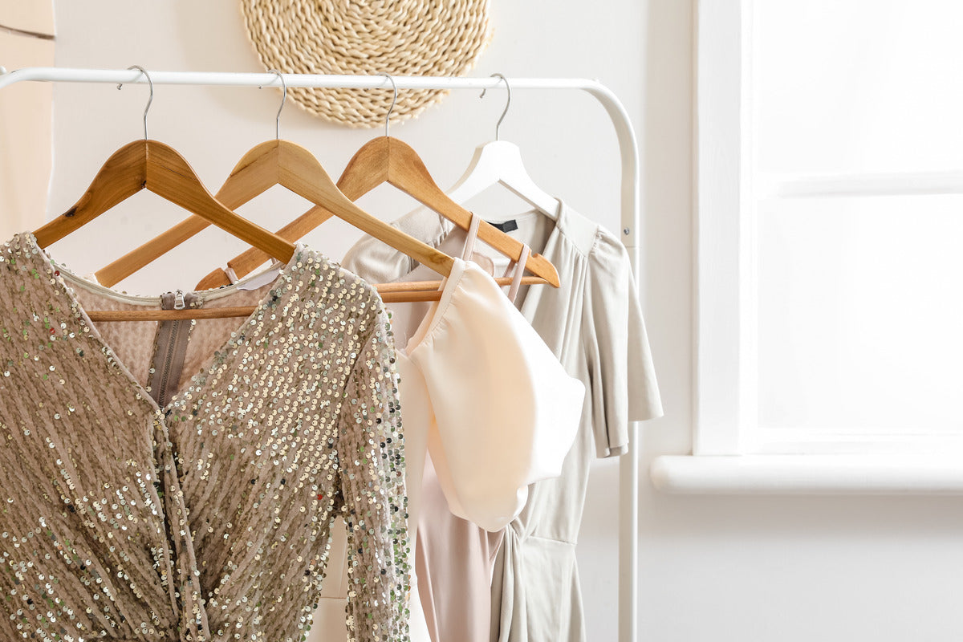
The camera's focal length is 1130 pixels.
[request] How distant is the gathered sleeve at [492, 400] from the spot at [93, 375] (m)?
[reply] 0.493 m
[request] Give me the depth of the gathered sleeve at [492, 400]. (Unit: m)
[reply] 1.464 m
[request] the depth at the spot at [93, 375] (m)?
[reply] 1.367 m
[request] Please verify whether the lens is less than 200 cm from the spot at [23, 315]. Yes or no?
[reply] yes
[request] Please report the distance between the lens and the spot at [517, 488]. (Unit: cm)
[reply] 143.2 cm
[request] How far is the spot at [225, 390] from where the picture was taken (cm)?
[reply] 137.8 cm
